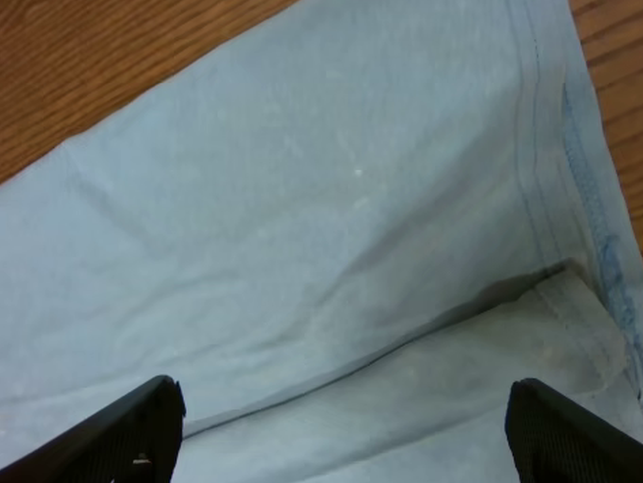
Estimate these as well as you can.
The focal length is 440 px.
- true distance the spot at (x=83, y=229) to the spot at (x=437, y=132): 8 inches.
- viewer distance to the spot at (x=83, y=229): 10 inches.
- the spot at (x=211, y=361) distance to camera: 10 inches.
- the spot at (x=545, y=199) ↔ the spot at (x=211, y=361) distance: 7 inches.
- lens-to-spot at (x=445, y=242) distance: 7 inches.
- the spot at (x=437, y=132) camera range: 7 inches.
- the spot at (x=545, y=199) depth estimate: 7 inches.
